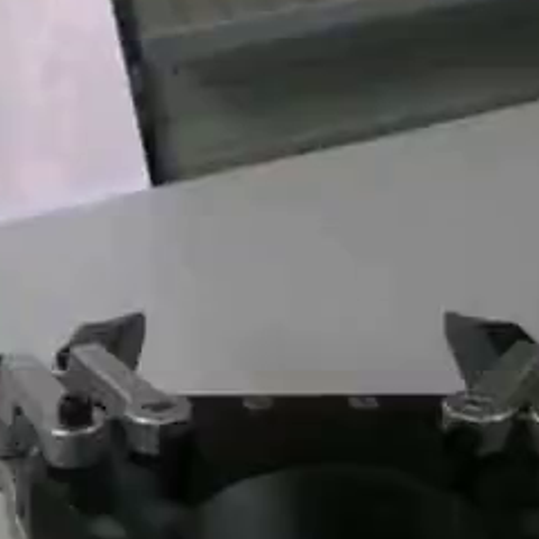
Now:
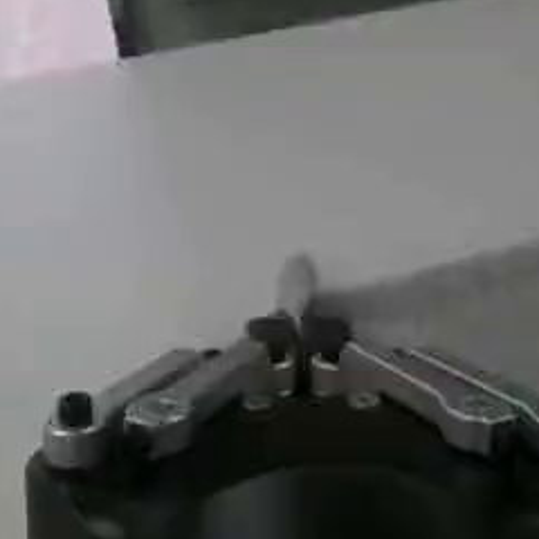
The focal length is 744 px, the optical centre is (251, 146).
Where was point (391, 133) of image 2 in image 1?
[410, 275]
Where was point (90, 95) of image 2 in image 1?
[119, 229]
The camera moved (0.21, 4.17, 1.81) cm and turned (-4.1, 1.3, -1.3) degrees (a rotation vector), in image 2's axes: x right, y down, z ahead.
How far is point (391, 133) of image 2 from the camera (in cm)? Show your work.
In image 1: (410, 275)
Lens distortion: small
With the camera's turn undone = (410, 275) rotated by (4.1, -1.3, 1.3) degrees = (389, 224)
Disparity in y = 224 - 133 = 91 px
Pixels from centre = 224 - 146 = 78 px
Depth = (focal length × move down - pixels from centre × move ahead) / disparity = (744 × 4.17 - 78 × 1.81) / 91 = (3102.48 - 141.18) / 91 = 2961.3 / 91 = 32.5 cm
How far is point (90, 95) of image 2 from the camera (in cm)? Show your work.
In image 1: (119, 229)
Lens distortion: small
With the camera's turn undone = (119, 229) rotated by (4.1, -1.3, 1.3) degrees = (101, 172)
Disparity in y = 172 - 95 = 77 px
Pixels from centre = 172 - 146 = 26 px
Depth = (focal length × move down - pixels from centre × move ahead) / disparity = (744 × 4.17 - 26 × 1.81) / 77 = (3102.48 - 47.06) / 77 = 3055.42 / 77 = 39.7 cm
